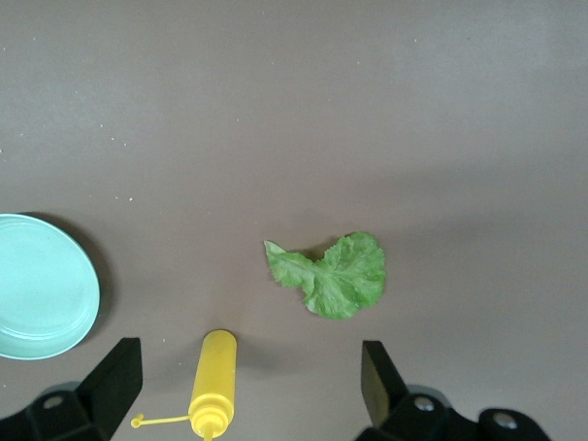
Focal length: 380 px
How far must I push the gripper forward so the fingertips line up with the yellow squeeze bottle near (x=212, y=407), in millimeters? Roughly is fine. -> roughly 202 millimetres
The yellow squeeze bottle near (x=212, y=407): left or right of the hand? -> left
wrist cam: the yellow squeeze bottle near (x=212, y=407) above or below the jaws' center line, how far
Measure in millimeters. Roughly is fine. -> down 165 millimetres
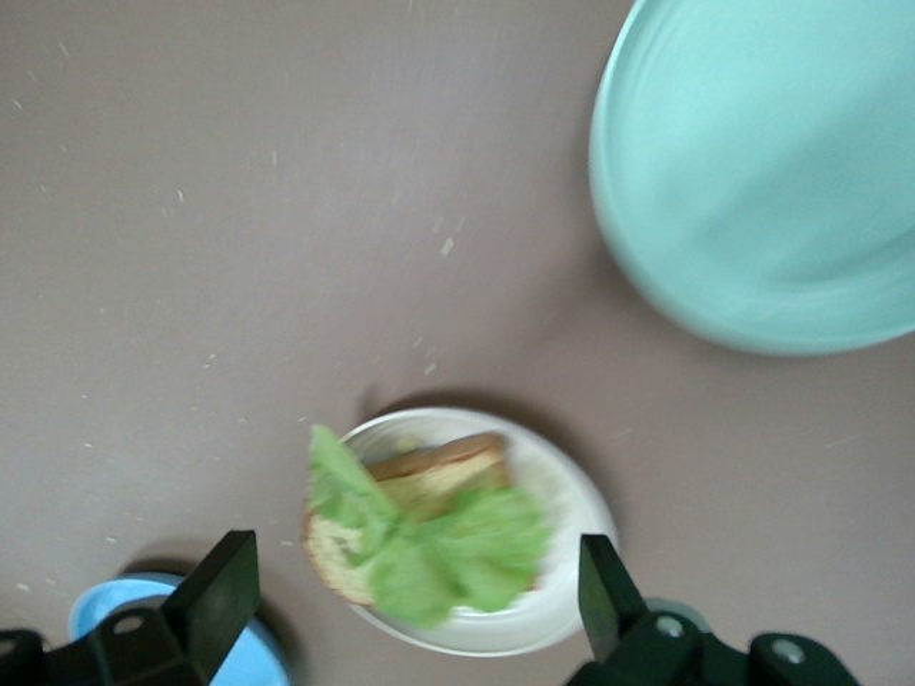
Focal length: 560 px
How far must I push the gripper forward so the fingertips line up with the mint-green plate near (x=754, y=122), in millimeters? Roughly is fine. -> roughly 105 millimetres
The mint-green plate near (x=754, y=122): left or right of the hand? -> right
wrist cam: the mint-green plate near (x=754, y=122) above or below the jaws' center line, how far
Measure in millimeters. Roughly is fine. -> up 151 millimetres
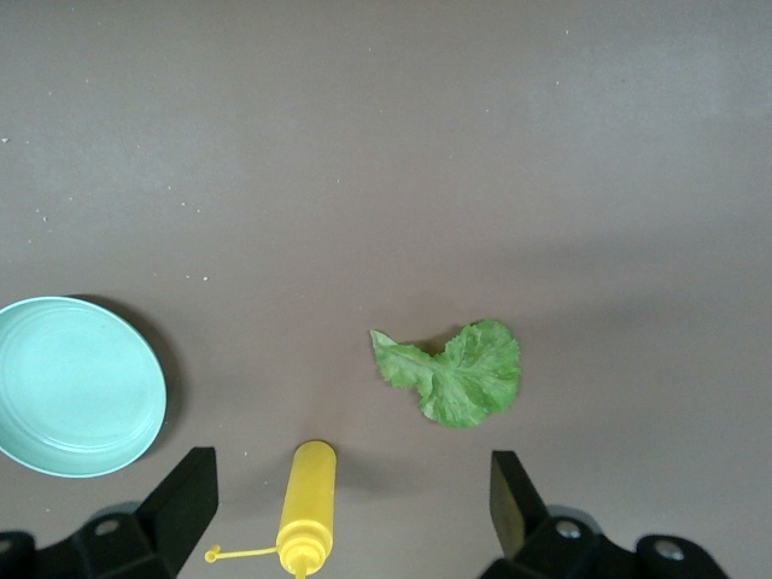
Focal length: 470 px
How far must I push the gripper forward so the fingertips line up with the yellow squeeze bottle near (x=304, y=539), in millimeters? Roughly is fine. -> roughly 201 millimetres
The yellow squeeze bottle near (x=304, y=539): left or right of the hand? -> left
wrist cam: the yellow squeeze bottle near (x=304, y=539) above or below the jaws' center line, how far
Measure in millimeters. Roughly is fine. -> down 170 millimetres
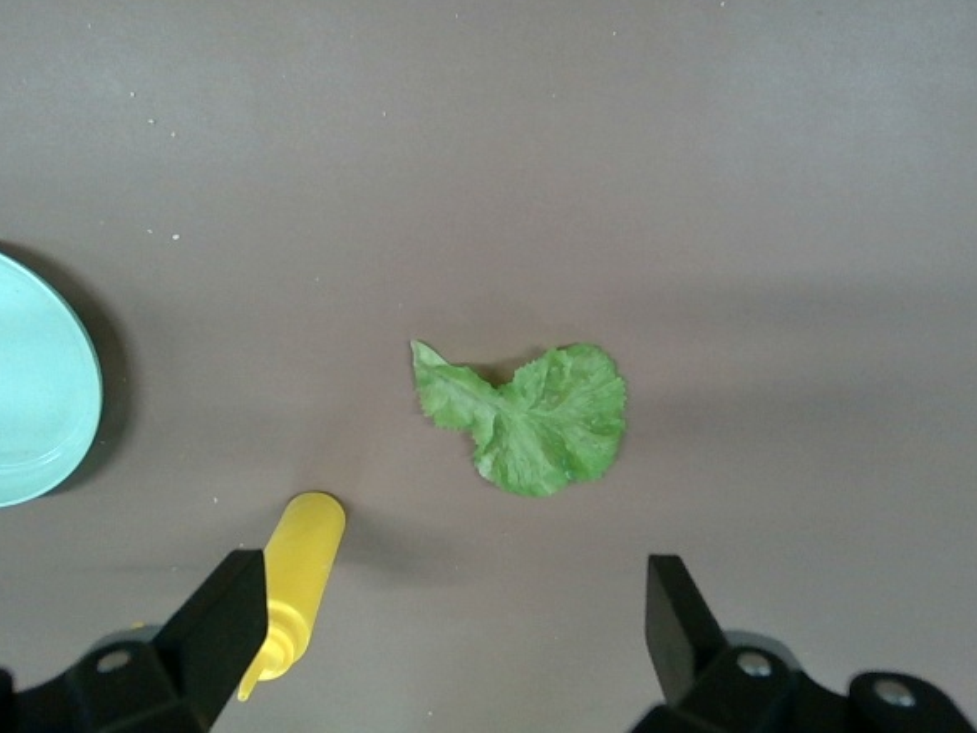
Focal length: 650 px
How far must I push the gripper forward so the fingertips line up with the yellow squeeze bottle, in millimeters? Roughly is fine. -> roughly 257 millimetres
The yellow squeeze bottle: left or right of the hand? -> left
